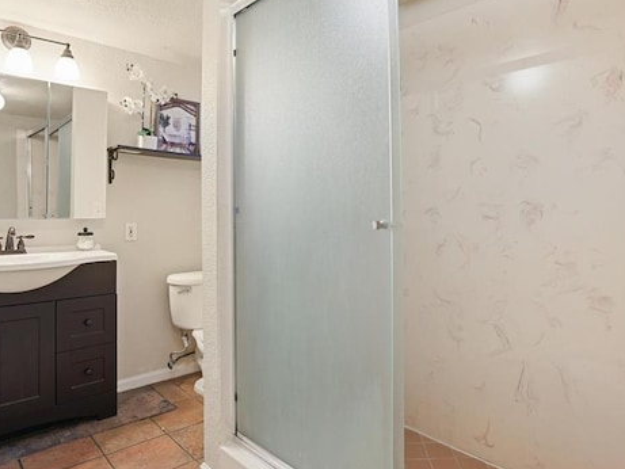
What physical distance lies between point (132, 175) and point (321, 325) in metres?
2.08

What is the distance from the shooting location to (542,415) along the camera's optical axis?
184 centimetres

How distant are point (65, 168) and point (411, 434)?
2.59 m

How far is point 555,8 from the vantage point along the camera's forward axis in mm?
1726

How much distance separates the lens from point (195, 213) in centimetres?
324

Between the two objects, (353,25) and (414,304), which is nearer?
(353,25)

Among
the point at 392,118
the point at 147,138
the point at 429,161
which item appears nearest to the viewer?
the point at 392,118

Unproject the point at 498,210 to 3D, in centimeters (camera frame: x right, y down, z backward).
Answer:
(87, -11, -195)

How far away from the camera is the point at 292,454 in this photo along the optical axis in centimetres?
158

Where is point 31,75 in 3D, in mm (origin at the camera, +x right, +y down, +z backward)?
(-1690, -961, -2469)

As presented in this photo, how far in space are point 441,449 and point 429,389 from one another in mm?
285

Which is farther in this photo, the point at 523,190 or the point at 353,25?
the point at 523,190

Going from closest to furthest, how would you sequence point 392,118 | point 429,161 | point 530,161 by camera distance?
point 392,118 < point 530,161 < point 429,161

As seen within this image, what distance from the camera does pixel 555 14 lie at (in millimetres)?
1727

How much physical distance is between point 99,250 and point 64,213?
0.31m

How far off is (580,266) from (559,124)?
0.60 m

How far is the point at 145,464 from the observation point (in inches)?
80.7

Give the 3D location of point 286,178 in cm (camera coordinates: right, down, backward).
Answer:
(-10, -22, -157)

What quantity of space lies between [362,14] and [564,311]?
4.75ft

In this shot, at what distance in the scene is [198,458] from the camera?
2.11 meters

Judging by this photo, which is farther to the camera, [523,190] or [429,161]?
[429,161]

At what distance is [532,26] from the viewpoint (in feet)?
5.89

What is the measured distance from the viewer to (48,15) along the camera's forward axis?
7.64ft
